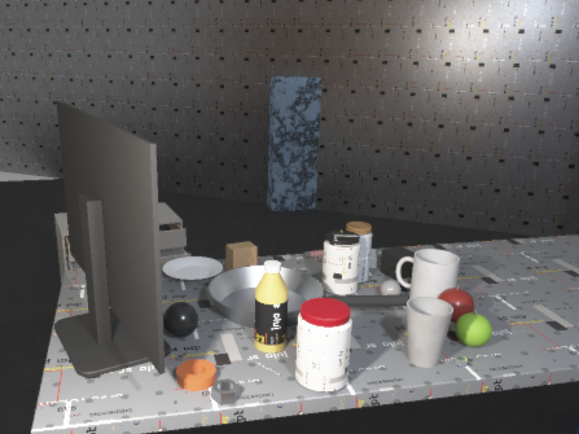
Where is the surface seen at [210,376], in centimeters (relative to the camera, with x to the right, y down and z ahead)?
(-13.0, 25.9, 93.4)

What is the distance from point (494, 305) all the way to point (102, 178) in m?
0.852

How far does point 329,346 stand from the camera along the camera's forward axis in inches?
35.87

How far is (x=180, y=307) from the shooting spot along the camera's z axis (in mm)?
1063

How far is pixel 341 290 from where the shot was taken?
1284mm

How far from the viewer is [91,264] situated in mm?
980

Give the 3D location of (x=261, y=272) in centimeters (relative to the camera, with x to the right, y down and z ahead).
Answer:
(-6.7, 12.8, 131.8)

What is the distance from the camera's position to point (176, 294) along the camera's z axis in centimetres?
126.2

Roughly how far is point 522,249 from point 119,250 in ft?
3.726

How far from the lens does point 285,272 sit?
1313 millimetres

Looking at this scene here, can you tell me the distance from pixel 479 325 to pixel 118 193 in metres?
0.676

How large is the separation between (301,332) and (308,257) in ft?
1.878

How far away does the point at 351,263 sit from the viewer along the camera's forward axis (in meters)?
1.269

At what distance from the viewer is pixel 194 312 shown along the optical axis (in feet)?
3.524
